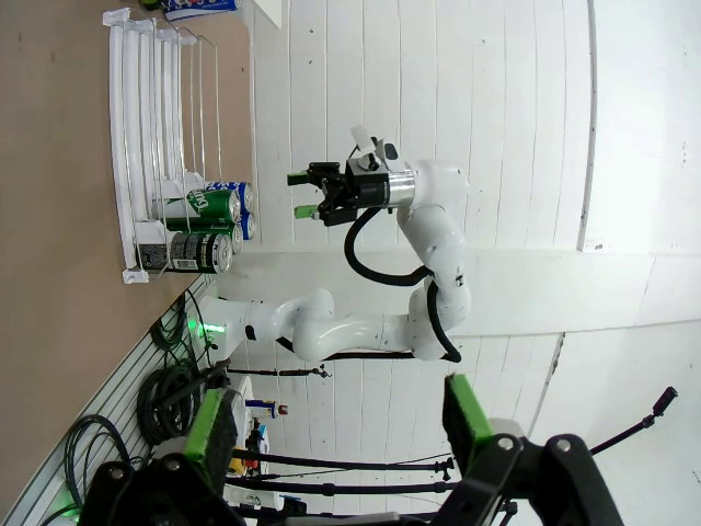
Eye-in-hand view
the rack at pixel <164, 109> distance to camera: 57 centimetres.
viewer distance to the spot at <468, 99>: 196 centimetres.
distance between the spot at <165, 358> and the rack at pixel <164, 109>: 61 centimetres.
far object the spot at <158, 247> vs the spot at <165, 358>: The spot at <165, 358>.
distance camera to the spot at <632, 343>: 243 centimetres.
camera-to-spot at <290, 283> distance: 229 centimetres.
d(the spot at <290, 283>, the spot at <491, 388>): 158 centimetres.
